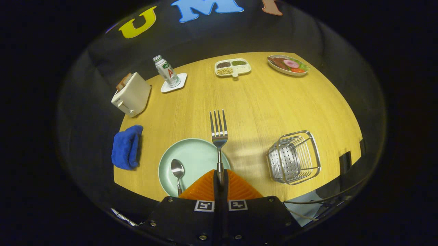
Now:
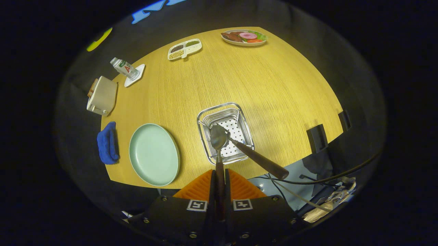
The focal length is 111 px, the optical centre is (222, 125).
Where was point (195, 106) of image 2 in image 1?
[250, 130]
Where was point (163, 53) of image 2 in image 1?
[207, 66]
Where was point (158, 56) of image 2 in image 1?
[203, 69]
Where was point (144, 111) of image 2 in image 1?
[185, 124]
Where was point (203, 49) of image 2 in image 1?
[252, 71]
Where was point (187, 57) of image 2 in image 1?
[238, 76]
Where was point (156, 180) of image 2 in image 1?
hidden
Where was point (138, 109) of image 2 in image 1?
[176, 120]
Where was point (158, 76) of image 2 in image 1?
[205, 90]
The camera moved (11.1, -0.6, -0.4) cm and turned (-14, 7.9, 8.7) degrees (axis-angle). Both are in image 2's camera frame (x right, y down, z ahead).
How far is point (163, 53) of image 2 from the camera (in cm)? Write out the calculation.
In image 1: (207, 66)
Lens distortion: too large to triangulate
Depth by eye: about 38.9 cm
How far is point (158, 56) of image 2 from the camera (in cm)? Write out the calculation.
In image 1: (203, 69)
Lens distortion: too large to triangulate
Depth by eye: about 38.7 cm
